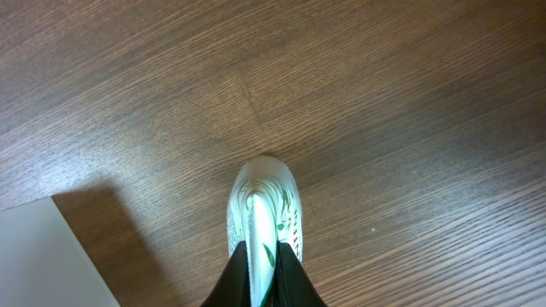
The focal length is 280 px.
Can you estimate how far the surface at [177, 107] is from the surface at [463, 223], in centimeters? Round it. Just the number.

30

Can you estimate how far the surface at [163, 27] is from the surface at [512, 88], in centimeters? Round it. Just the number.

33

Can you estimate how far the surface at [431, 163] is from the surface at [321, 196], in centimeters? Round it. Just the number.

11

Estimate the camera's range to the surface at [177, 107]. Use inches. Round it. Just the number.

10

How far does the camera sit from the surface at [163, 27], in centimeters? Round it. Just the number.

26

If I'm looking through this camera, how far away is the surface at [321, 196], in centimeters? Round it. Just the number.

27

